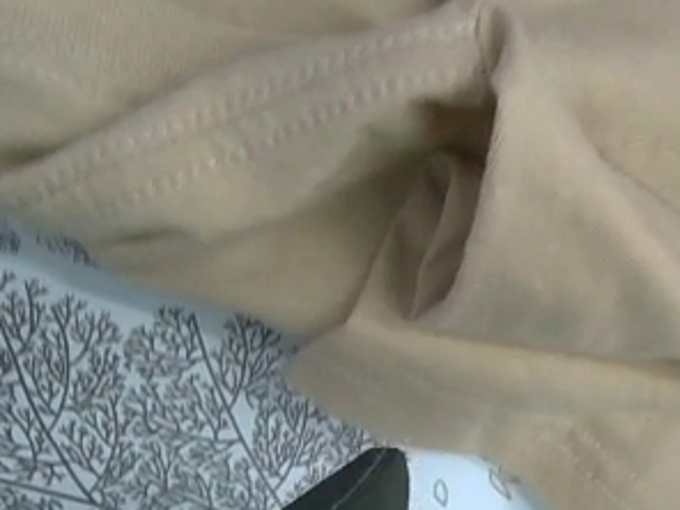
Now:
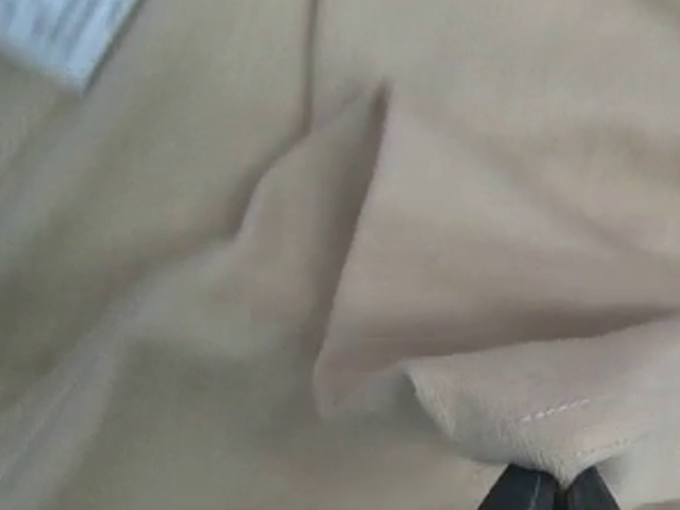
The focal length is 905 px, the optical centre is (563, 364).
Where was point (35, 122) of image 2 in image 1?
out of view
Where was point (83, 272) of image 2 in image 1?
out of view
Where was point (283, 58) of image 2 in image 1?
out of view
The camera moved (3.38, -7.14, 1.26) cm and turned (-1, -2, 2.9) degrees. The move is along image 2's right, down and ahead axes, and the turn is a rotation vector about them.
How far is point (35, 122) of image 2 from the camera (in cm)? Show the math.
Same point in image 1: out of view, so can't triangulate
Depth by eye ≈ 15.2 cm
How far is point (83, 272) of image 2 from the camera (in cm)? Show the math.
Same point in image 1: out of view, so can't triangulate
Depth by eye ≈ 16.3 cm
